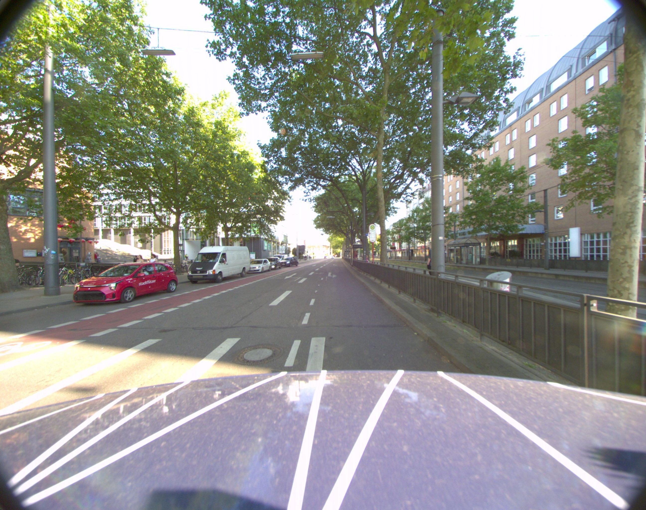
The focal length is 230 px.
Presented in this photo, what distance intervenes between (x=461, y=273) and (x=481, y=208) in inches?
361

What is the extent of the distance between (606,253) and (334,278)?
30.9 meters

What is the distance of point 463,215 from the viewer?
86.3ft

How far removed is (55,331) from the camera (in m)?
5.64

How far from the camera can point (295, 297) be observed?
363 inches

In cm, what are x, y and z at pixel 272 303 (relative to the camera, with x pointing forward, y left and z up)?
(817, 187, -166)

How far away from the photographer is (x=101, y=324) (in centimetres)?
618

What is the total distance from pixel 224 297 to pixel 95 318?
387 centimetres

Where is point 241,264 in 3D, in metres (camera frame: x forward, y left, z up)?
(18.27, 6.65, -0.53)

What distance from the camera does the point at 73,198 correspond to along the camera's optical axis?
41.0ft

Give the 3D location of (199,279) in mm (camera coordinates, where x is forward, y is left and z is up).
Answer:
(13897, 7628, -1341)

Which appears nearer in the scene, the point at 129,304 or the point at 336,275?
the point at 129,304

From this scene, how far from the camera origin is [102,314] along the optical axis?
727 centimetres

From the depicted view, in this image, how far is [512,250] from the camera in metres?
35.5

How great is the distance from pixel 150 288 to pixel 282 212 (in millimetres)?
28698

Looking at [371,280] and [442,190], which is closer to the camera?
[442,190]

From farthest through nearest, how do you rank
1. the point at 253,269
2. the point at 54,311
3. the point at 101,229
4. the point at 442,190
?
the point at 101,229 → the point at 253,269 → the point at 54,311 → the point at 442,190

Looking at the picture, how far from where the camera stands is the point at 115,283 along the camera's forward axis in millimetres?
8081

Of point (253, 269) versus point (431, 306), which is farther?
point (253, 269)

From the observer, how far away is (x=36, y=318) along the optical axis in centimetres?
702

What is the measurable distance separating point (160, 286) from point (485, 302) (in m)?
11.7

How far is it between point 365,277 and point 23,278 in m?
19.3

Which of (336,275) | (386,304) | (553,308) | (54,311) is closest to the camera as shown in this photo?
(553,308)
